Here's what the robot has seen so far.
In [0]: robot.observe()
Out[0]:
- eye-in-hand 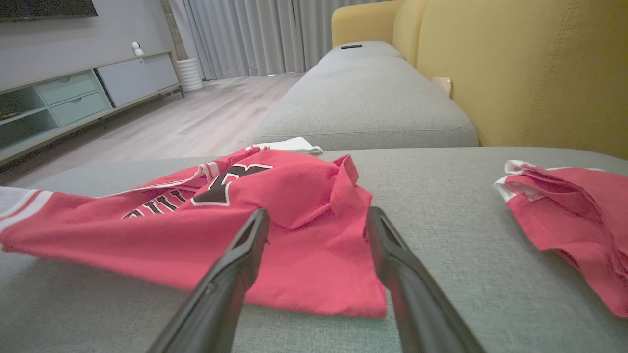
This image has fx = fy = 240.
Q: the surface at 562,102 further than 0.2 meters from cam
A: Yes.
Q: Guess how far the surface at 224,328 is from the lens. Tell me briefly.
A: Around 0.06 meters.
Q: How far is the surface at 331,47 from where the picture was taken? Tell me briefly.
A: Roughly 3.26 meters from the viewpoint.
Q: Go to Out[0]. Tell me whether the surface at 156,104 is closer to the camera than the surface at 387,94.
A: No.
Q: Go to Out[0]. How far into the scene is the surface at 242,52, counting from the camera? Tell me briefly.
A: Approximately 3.47 meters.
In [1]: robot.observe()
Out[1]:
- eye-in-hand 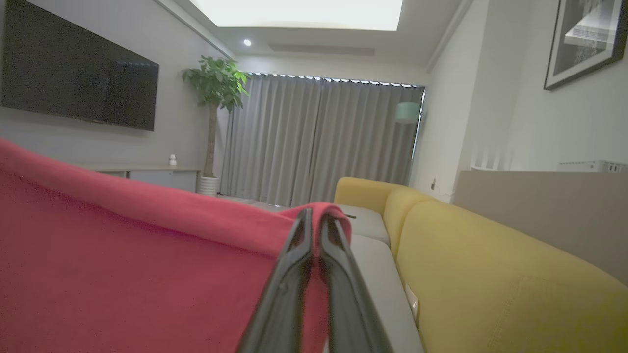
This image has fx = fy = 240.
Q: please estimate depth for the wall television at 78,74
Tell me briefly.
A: Looks like 1.79 meters.
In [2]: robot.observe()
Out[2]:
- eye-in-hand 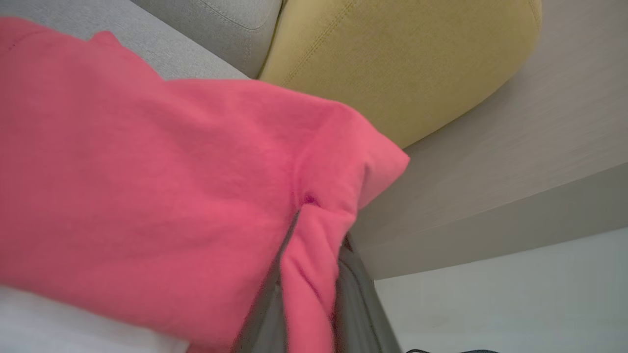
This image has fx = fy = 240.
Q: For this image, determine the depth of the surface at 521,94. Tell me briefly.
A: 0.38 meters or so.
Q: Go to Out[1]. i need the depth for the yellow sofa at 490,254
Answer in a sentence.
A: The yellow sofa at 490,254 sits about 0.56 meters away.
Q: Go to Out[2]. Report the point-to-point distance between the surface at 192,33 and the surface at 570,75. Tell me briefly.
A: Roughly 0.58 meters.
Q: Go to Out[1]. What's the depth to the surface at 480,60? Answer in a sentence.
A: The camera is 1.55 meters from the surface at 480,60.
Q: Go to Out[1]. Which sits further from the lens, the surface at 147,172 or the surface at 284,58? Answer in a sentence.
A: The surface at 284,58 is more distant.
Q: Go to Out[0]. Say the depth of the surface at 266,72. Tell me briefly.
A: Depth: 3.58 meters.
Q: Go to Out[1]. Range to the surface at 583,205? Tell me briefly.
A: About 0.62 meters from the camera.
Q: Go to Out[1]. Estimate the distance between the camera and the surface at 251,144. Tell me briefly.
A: Maybe 4.06 meters.
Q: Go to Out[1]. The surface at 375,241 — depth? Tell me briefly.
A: Approximately 1.53 meters.
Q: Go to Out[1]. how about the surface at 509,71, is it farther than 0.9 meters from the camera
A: Yes.
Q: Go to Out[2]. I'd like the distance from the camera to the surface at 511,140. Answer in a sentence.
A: Its depth is about 0.37 meters.
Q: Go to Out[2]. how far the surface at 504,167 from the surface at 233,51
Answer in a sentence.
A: I'd say 0.48 meters.
